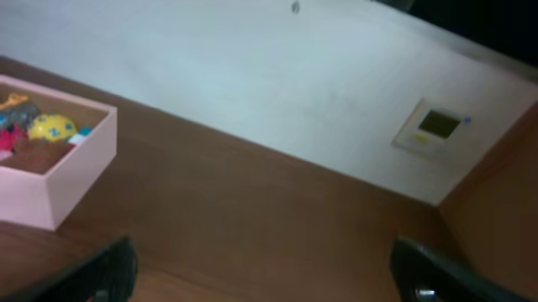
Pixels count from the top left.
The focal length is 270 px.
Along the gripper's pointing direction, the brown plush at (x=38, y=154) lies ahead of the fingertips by 26 cm.
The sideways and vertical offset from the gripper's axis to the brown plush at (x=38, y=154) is 31 cm left and 9 cm down.
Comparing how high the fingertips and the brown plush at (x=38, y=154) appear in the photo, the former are lower.
